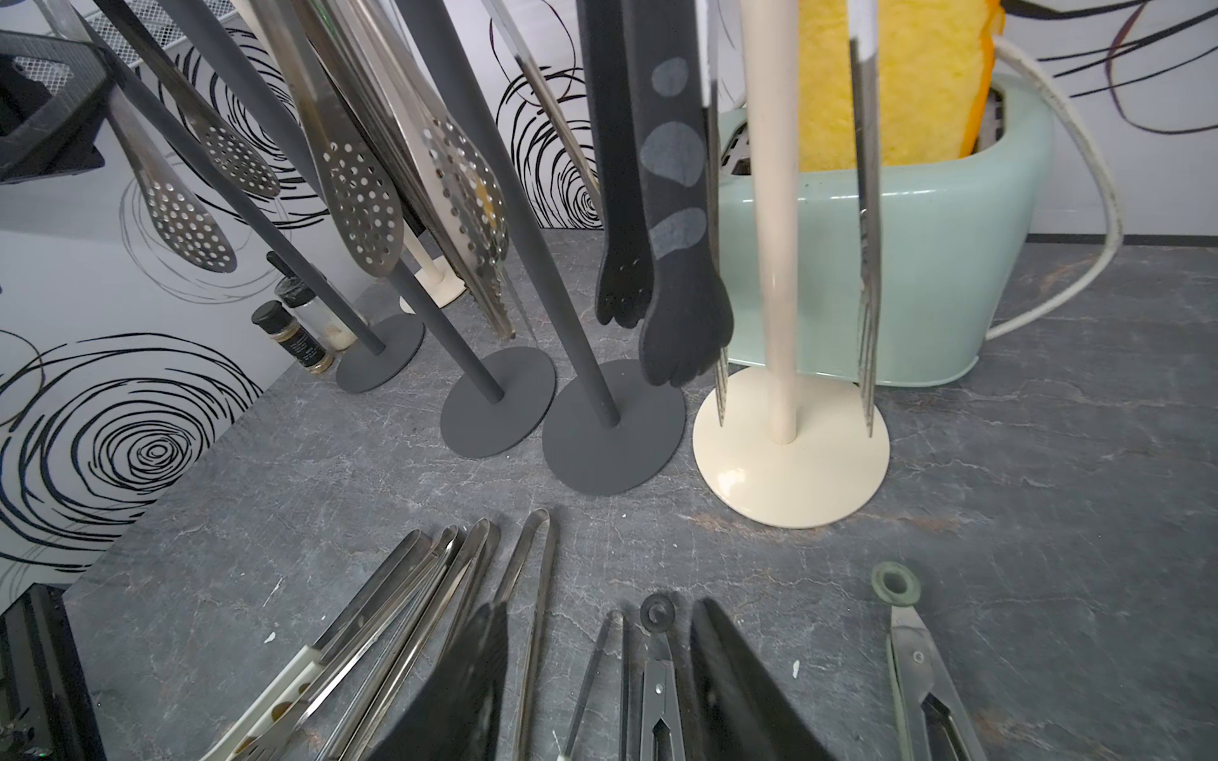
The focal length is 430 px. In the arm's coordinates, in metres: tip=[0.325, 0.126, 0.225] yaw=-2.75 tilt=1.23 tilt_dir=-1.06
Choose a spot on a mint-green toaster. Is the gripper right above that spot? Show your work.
Mint-green toaster: at (958, 207)
Spot straight below the gripper: (715, 734)
Offset right in the image ≈ 0.177 m
Offset up in the image ≈ 0.184 m
Image right, in the arm's axes = (cos(yaw), sin(yaw)) = (cos(-2.75), sin(-2.75)) = (-0.924, -0.382)
Image up, in the arm's axes = (-sin(yaw), cos(yaw)) = (0.382, -0.924)
Move = offset right × image right + offset up × image up = 0.177 × (-0.924, -0.382) + 0.184 × (0.382, -0.924) = (-0.093, -0.238) m
New position = tip + move = (0.325, 0.126) + (-0.093, -0.238) = (0.232, -0.112) m
Distance to move = √((-0.093)² + (-0.238)²) = 0.256 m
Lined up (within 0.02 m)? 0.256 ≥ 0.02, so no
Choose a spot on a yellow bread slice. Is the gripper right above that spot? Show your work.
Yellow bread slice: at (936, 45)
Spot straight below the gripper: (715, 734)
Offset right in the image ≈ 0.177 m
Offset up in the image ≈ 0.232 m
Image right, in the arm's axes = (cos(yaw), sin(yaw)) = (cos(-2.75), sin(-2.75)) = (-0.924, -0.382)
Image up, in the arm's axes = (-sin(yaw), cos(yaw)) = (0.382, -0.924)
Move = offset right × image right + offset up × image up = 0.177 × (-0.924, -0.382) + 0.232 × (0.382, -0.924) = (-0.075, -0.282) m
New position = tip + move = (0.325, 0.126) + (-0.075, -0.282) = (0.250, -0.156) m
Distance to move = √((-0.075)² + (-0.282)²) = 0.292 m
Lined up (within 0.02 m)? 0.292 ≥ 0.02, so no
